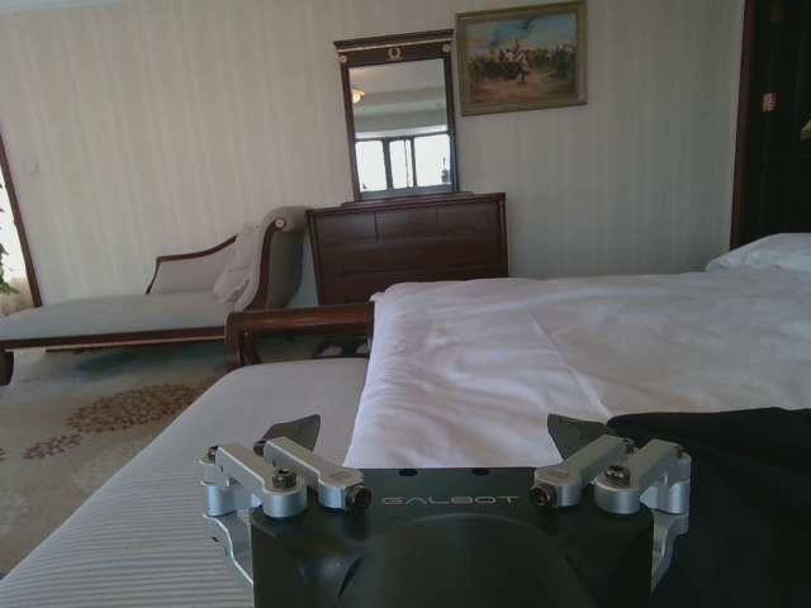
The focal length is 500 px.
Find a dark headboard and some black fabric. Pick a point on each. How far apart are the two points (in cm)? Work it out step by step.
Dark headboard: pixel (370, 246), depth ≈ 292.9 cm
Black fabric: pixel (744, 551), depth ≈ 30.3 cm
Difference in the image plane ≈ 67.1 cm
Depth difference = 292.9 - 30.3 = 262.6 cm
Total distance = √(difference in the image plane² + depth difference²) = √(67.1² + 262.6²) = 271.0 cm
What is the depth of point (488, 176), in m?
3.289
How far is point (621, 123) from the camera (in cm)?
319.0
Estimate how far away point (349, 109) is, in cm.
316.4
